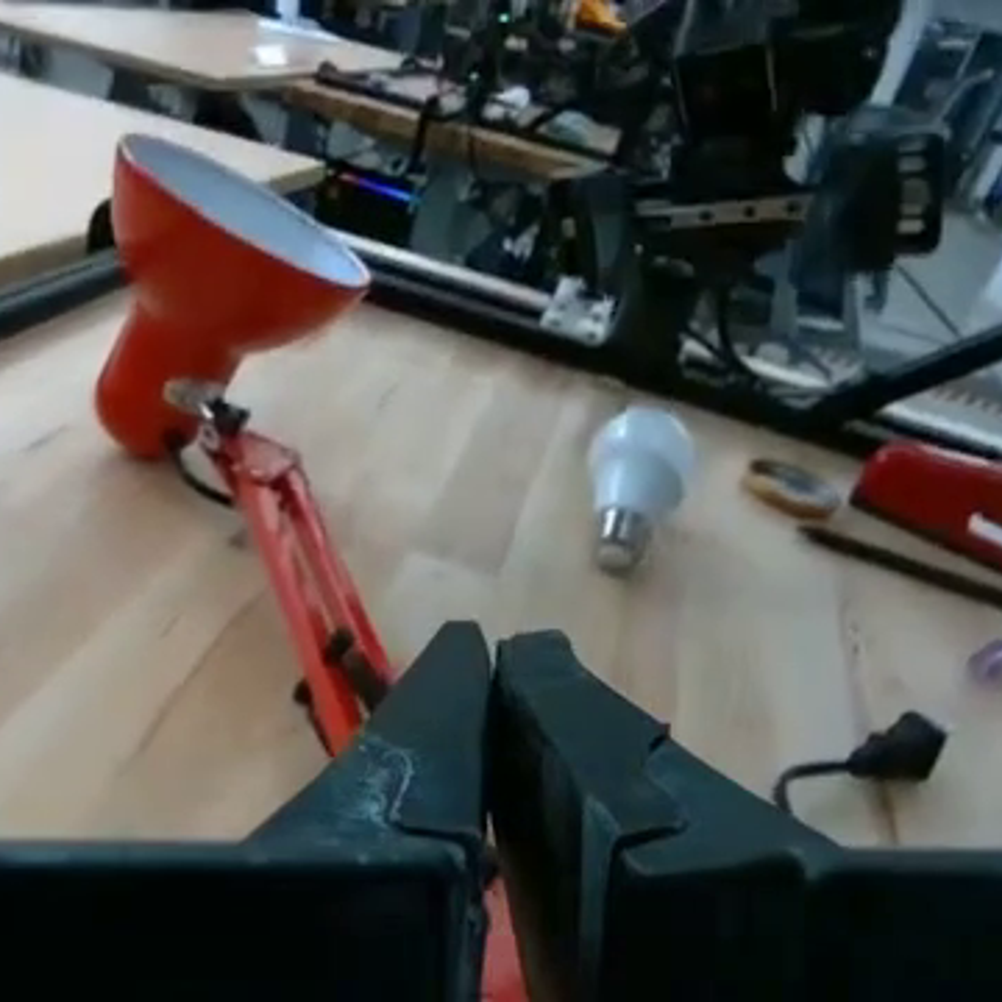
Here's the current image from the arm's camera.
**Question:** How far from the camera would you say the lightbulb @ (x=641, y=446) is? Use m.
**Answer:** 0.484

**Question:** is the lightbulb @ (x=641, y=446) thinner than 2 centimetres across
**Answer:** no

